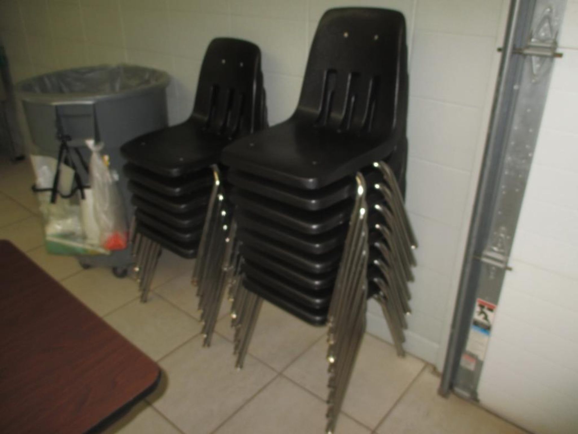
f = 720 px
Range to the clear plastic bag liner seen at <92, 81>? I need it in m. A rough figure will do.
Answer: 3.0 meters
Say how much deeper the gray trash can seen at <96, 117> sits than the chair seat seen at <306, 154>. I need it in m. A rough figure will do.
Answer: 0.5 meters
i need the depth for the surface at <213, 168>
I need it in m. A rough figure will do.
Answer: 2.4 meters
